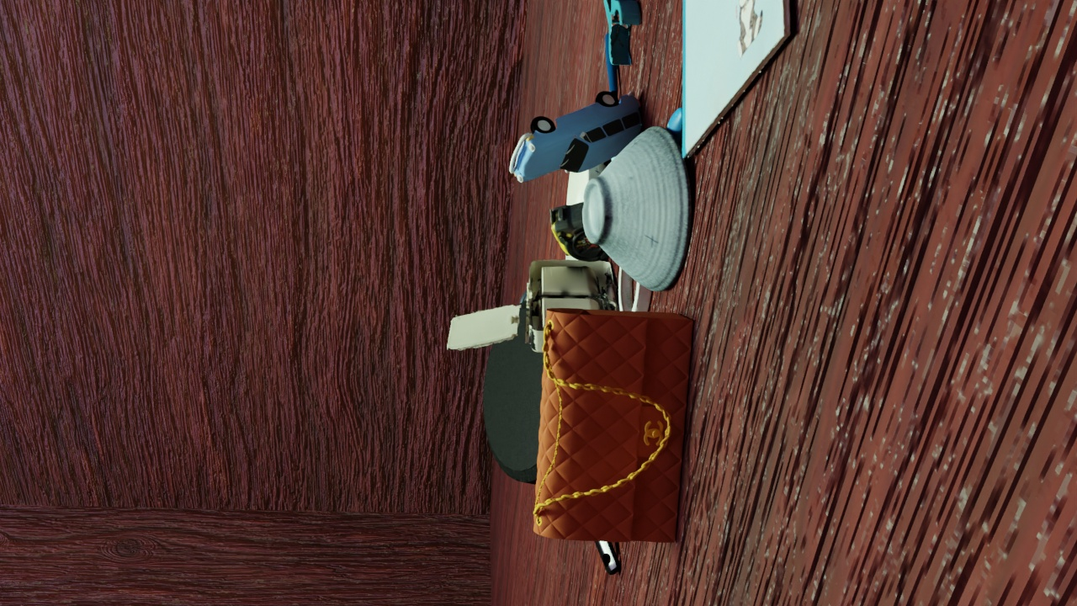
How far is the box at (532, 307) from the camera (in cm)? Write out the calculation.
Edge pixels: (448, 349), (605, 261)
Real span ≈ 19.8 cm
Span in pixels = sqrt((605 - 448)^2 + (349 - 261)^2) = 180 px
Focal length ≈ 770 px
Distance from the camera = focal length * real span / span in pixels = 770 * 19.8 / 180 = 84.7 cm
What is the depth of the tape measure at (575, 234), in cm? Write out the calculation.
Edge pixels: (561, 206), (588, 261)
Real span ≈ 6.8 cm
Span in pixels = sqrt((588 - 561)^2 + (261 - 206)^2) = 61 px
Distance from the camera = focal length * real span / span in pixels = 770 * 6.8 / 61 = 85.8 cm
